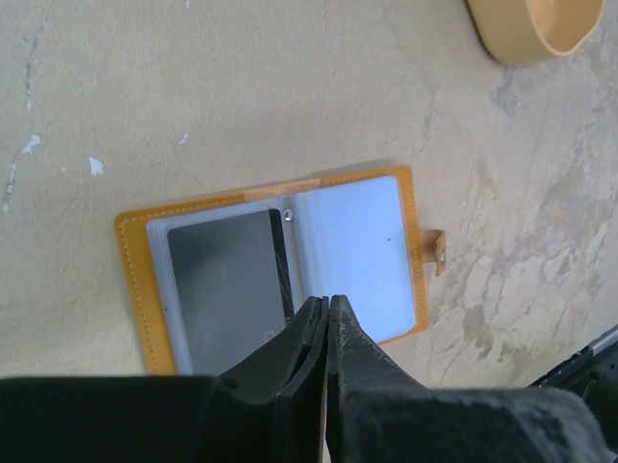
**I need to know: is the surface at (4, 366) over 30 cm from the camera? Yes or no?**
No.

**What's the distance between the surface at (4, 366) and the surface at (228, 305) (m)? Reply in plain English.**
In the real scene, the surface at (4, 366) and the surface at (228, 305) are separated by 0.085 m, point to point.

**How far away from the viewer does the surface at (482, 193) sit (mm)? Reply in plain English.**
The surface at (482, 193) has a depth from the camera of 292 mm.

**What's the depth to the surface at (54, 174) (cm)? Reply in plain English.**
The surface at (54, 174) lies at roughly 17.1 cm from the camera.

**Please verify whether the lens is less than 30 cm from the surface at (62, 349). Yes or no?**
Yes.

